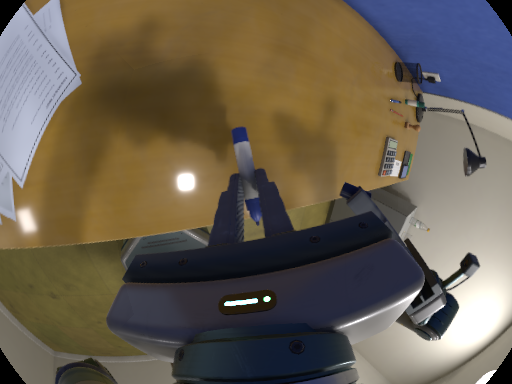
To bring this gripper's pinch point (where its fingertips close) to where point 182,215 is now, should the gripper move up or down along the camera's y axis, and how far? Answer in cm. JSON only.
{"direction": "down", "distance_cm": 5.2}

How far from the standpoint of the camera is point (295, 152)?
340mm

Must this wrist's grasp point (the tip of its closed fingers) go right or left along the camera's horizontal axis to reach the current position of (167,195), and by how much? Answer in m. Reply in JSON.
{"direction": "left", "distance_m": 0.129}

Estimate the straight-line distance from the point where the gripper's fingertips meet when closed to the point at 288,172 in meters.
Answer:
0.162

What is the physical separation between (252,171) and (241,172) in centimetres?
1.2

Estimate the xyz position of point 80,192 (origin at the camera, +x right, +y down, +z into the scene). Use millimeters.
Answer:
(-264, 1, 180)

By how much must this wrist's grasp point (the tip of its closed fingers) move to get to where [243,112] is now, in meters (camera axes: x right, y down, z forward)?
(-0.011, -0.111, 0.055)

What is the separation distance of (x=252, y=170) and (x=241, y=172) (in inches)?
0.48

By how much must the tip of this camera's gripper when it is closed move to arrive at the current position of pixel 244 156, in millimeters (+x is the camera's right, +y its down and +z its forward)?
(-5, -26, -13)

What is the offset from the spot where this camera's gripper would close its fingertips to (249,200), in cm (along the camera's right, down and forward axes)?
(0.1, 2.2, -1.1)

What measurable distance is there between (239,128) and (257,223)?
0.360 feet

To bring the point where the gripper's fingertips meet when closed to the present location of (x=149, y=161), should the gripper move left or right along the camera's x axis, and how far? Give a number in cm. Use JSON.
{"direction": "left", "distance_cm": 14.4}

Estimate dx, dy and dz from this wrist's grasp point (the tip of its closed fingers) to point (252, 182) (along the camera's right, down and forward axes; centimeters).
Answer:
(0.4, 0.3, -1.1)

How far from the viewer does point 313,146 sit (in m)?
0.356

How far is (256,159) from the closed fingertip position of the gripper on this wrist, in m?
0.108

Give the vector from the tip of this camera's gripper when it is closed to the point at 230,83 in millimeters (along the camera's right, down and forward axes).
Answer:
(-30, -148, 26)

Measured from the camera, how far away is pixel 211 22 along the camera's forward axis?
0.176 m

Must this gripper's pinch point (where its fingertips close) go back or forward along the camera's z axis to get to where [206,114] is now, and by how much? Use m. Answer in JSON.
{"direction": "forward", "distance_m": 0.030}

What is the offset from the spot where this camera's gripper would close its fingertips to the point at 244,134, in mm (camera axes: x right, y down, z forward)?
(-5, -52, -11)

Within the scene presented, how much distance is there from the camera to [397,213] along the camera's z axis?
42.43 inches
